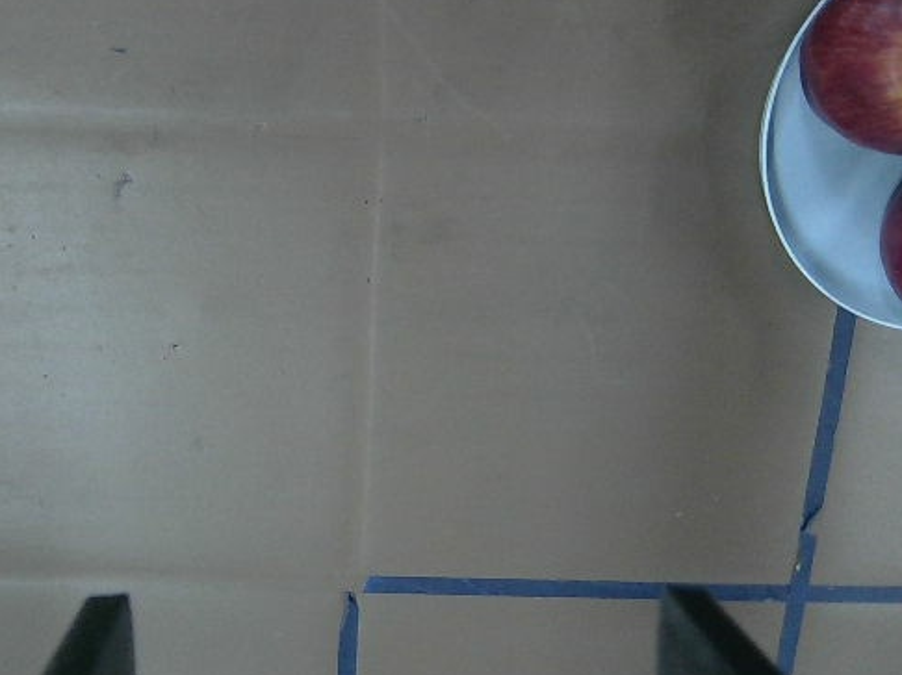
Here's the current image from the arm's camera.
Q1. In the photo, does the apple at (862, 41) appear to the left of the hand?
Options: No | Yes
A1. No

Q2. In the wrist cam view, is the apple at (862, 41) up or down from where the gripper points, and by how much?
Options: up 0.143 m | down 0.143 m
A2. up 0.143 m

